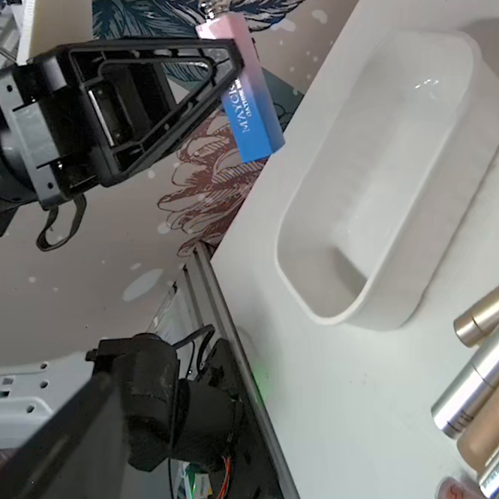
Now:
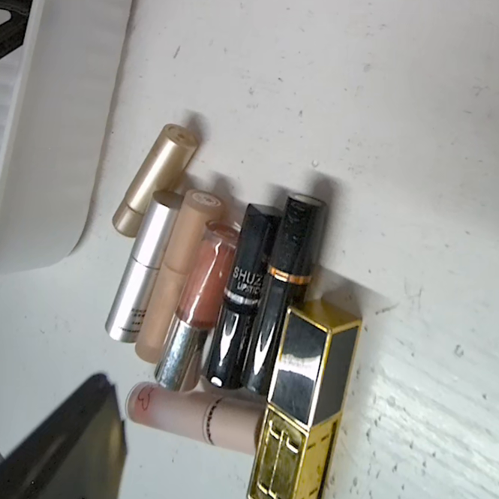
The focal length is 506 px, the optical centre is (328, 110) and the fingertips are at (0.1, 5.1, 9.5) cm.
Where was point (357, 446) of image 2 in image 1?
out of view
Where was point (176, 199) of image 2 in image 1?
out of view
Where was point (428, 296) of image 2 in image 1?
out of view
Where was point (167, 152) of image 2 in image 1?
out of view
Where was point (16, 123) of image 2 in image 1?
[401, 223]
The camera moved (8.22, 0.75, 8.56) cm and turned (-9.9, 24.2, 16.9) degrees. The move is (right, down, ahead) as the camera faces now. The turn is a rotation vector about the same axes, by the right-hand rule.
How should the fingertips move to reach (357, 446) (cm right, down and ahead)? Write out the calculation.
Match in image 1: out of view, so can't triangulate
Depth by eye ≈ 20.4 cm
Right of the camera ≈ 1.2 cm
Down from the camera ≈ 12.6 cm
From the fingertips = (right, down, depth) − fingertips = (1.2, 12.6, 20.4) − (0.1, 5.1, 9.5) = (1.1, 7.5, 10.9) cm
If I closed now, would that point be between the fingertips? no
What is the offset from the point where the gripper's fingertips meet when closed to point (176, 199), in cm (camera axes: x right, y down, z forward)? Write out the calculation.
Match in image 1: out of view, so can't triangulate
Depth by eye ≈ 27.2 cm
Right of the camera ≈ -8.2 cm
Down from the camera ≈ 4.5 cm
From the fingertips = (right, down, depth) − fingertips = (-8.2, 4.5, 27.2) − (0.1, 5.1, 9.5) = (-8.3, -0.6, 17.7) cm
If I closed now, would that point be between the fingertips? no
